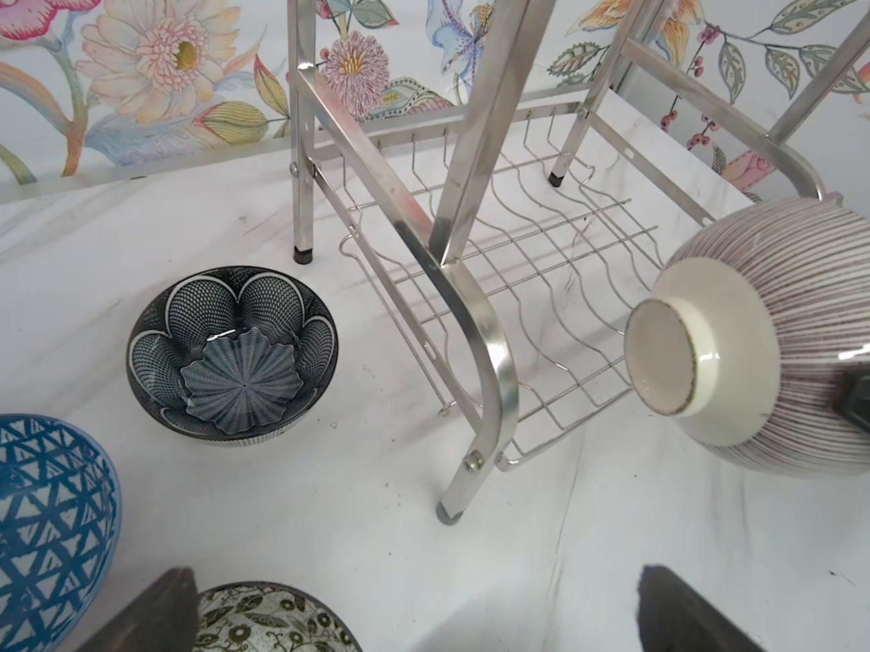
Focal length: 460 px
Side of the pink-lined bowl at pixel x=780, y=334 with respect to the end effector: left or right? right
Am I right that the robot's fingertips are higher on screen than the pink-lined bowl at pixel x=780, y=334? no
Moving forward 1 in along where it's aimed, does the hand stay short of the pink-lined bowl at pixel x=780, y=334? yes
